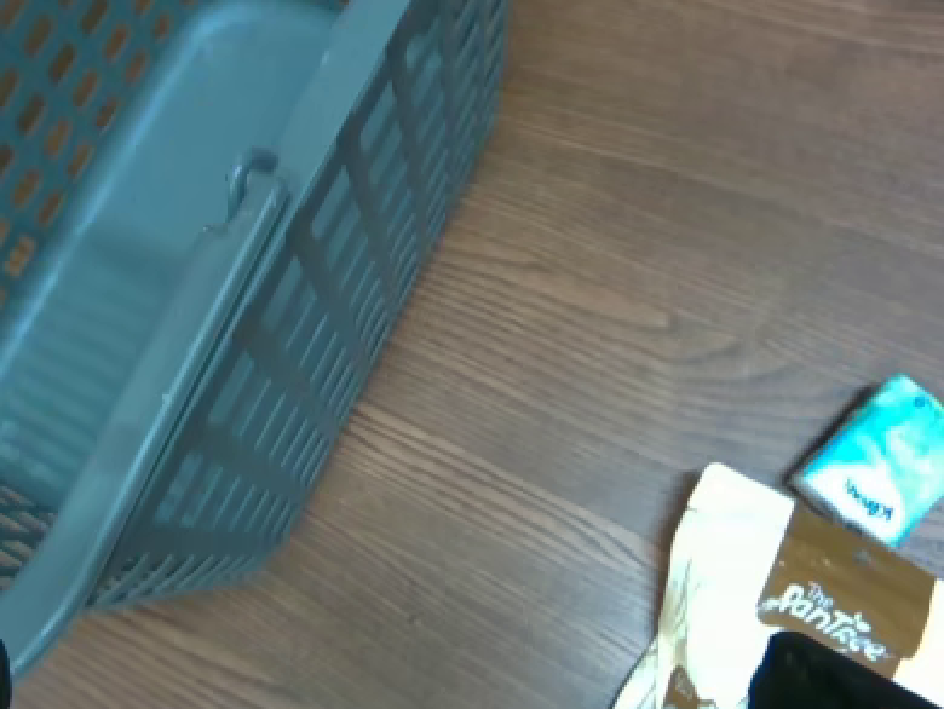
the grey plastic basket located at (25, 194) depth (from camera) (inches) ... 19
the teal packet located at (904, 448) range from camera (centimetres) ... 38
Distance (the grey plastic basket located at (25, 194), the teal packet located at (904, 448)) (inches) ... 20
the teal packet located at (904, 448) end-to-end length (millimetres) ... 75
